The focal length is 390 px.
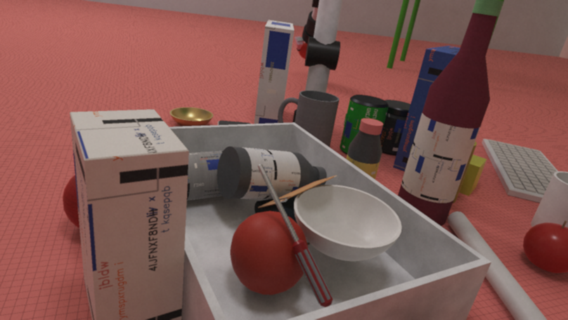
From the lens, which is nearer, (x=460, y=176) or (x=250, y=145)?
(x=460, y=176)

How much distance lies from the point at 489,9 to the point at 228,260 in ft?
1.37

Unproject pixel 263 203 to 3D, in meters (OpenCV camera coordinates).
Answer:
(-0.027, 0.056, 0.497)

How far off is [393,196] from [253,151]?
0.17 m

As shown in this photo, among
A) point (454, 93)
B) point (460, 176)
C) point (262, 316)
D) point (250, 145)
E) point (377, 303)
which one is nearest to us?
point (377, 303)

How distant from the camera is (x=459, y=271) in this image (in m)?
0.34

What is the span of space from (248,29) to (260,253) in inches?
96.65

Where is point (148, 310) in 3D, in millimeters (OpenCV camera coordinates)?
(-108, 120, 308)

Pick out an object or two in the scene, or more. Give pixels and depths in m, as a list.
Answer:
- bottle (451, 120): 0.491 m
- screwdriver (302, 253): 0.338 m
- bowl (346, 222): 0.455 m

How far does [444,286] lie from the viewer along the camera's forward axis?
13.24 inches

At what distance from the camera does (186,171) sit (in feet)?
0.90

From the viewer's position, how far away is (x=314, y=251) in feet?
1.50

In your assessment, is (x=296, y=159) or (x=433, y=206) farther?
(x=433, y=206)

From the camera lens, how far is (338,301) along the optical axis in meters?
0.39

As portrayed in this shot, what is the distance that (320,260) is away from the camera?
443 millimetres

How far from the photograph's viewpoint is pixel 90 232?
255 mm

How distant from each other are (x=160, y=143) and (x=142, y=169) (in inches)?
0.94

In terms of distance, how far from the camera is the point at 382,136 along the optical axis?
783mm
